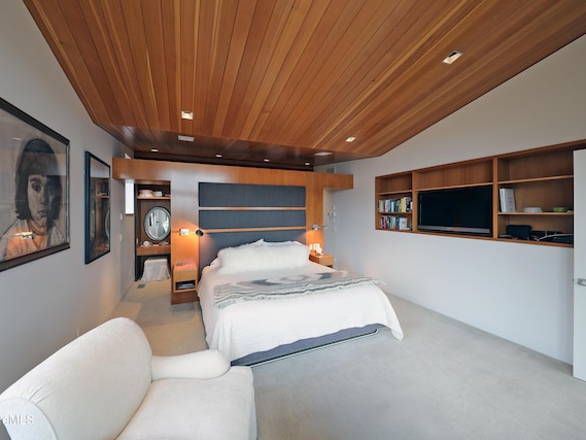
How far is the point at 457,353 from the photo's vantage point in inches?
106

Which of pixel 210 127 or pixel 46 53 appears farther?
pixel 210 127

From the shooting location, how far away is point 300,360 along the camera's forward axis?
2.54 meters

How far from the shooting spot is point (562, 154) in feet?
9.16

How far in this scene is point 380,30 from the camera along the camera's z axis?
6.96 ft

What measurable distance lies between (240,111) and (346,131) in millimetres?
1548

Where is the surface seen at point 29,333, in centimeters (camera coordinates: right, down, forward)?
(-175, 75, 163)

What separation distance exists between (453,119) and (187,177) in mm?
3958

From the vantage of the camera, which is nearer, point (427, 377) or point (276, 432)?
point (276, 432)

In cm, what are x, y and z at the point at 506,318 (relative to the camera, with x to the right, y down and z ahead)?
(245, 114, 301)

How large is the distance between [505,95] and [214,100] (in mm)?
3325

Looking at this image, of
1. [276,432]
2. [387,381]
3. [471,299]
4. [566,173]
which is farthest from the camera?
[471,299]

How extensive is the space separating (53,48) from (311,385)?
3428 mm

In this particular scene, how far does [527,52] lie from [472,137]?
38.1 inches

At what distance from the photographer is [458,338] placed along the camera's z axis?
119 inches

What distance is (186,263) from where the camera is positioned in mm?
4039

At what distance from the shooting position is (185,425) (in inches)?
46.1

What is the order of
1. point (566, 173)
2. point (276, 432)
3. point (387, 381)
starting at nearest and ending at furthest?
1. point (276, 432)
2. point (387, 381)
3. point (566, 173)

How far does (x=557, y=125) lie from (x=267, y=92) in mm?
2965

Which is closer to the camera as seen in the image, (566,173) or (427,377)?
(427,377)

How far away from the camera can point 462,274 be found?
3.47 meters

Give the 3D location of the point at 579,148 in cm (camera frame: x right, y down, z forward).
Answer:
(282, -70, 260)

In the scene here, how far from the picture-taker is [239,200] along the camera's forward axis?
14.6 ft
